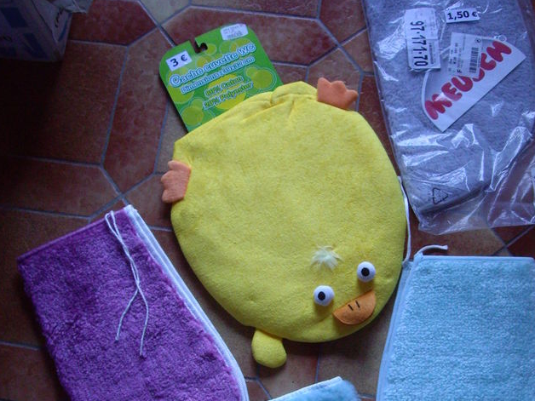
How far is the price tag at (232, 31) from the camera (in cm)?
155.4
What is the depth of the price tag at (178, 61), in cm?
154.2
